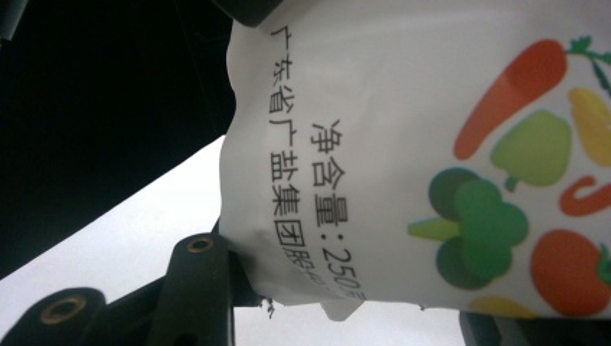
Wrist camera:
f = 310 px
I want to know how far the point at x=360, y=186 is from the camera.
~6.1 centimetres
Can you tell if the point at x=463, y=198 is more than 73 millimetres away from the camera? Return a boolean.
False
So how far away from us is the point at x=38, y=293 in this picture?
~28.3 centimetres
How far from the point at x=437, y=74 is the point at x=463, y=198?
~2.3 centimetres
